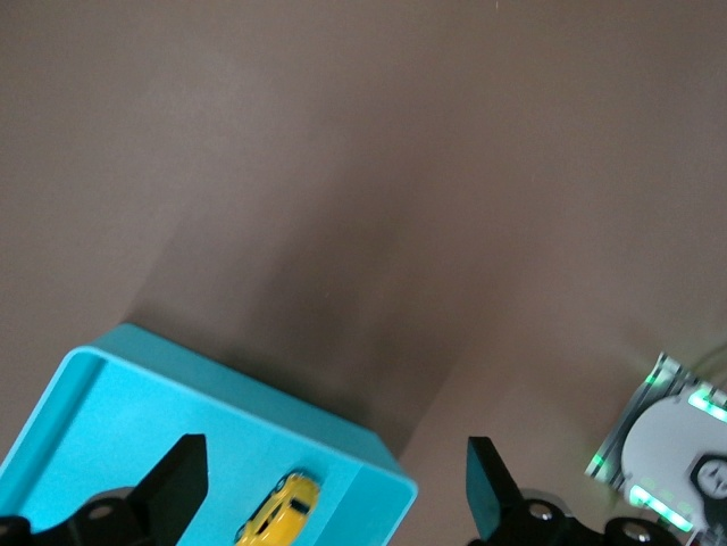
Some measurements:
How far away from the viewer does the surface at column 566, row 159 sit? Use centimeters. 50.8
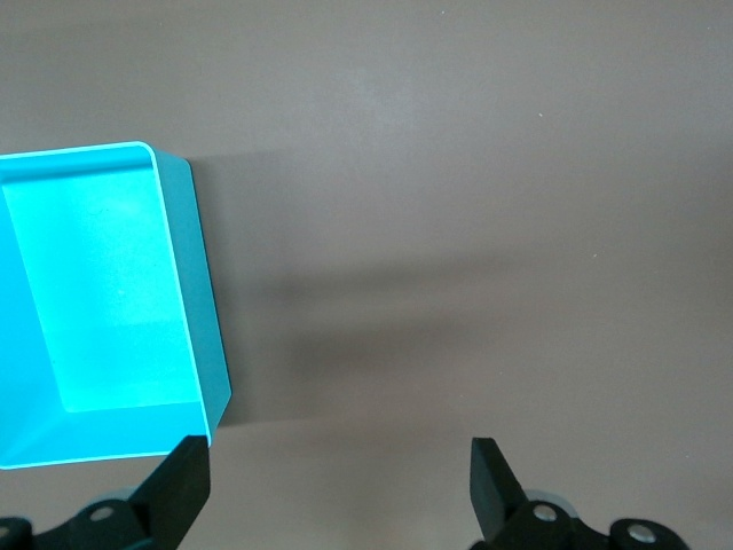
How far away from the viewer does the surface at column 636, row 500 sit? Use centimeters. 60.3
